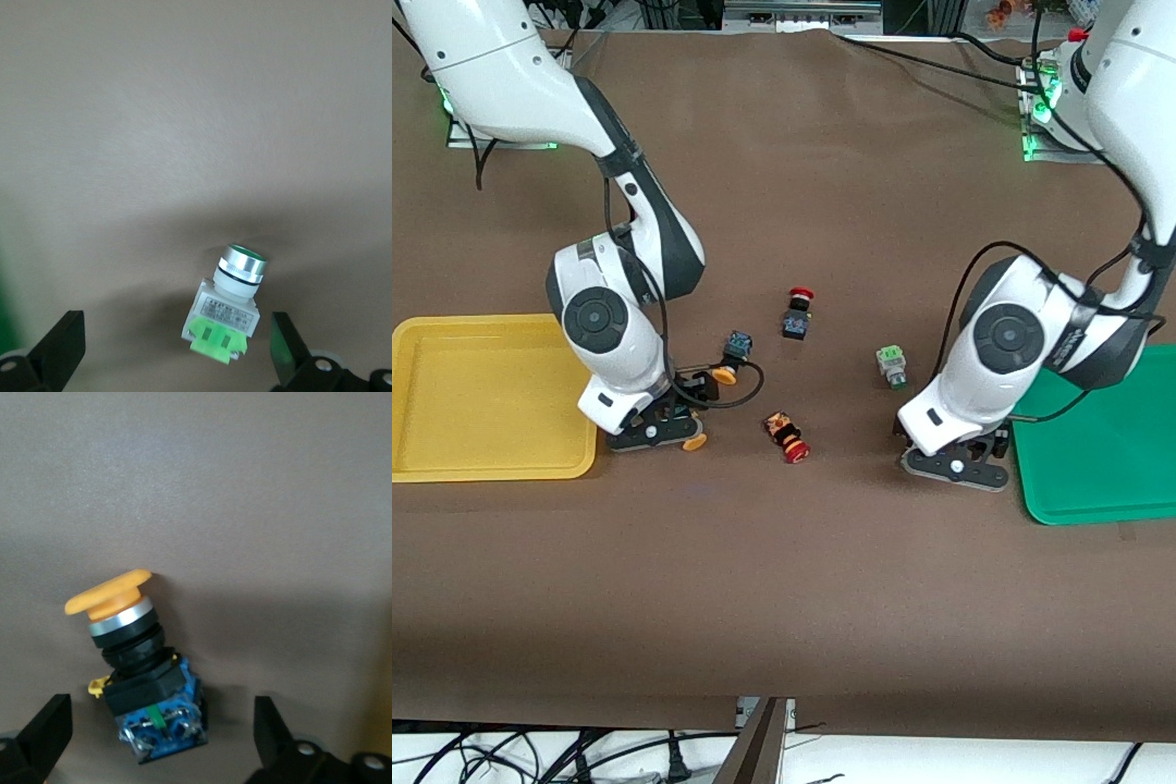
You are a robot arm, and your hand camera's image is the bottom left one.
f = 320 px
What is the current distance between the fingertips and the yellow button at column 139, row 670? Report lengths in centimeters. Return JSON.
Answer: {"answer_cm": 4.5}
